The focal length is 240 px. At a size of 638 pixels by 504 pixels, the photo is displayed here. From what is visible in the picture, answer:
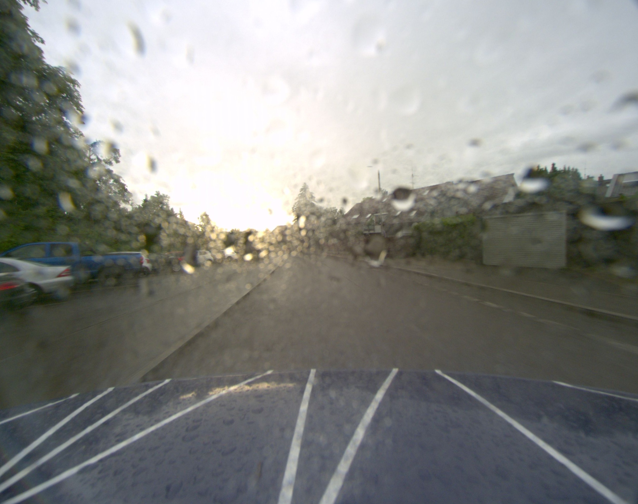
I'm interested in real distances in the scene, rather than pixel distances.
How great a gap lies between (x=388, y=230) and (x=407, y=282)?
22.8 metres

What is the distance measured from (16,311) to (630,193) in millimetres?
33403

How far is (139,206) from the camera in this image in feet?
109

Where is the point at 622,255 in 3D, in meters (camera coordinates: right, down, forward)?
(9.84, 0.12, 8.09)

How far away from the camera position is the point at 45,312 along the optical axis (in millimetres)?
6761

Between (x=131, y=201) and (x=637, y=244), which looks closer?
(x=637, y=244)

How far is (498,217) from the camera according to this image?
10.8m

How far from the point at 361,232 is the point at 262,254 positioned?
14.4 metres

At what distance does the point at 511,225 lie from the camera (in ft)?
34.6

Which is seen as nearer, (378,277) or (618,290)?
(618,290)

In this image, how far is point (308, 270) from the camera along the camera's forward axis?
16.8 metres

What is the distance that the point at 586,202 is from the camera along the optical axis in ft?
28.7

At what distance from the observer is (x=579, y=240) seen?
9121mm

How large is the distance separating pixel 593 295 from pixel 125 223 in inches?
1648

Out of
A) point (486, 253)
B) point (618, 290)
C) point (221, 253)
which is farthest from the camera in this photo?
point (221, 253)

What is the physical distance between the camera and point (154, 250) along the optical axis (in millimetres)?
26485

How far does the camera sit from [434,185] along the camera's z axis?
31.4 meters

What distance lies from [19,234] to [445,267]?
83.6 ft

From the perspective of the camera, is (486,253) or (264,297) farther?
(486,253)

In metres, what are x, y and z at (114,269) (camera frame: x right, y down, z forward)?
(-9.06, 0.78, 10.55)

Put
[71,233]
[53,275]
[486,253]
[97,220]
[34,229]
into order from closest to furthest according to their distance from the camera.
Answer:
[53,275]
[486,253]
[34,229]
[71,233]
[97,220]

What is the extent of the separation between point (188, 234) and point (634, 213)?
1517 inches

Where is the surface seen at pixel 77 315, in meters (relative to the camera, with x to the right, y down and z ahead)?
(-6.34, 1.67, 6.25)
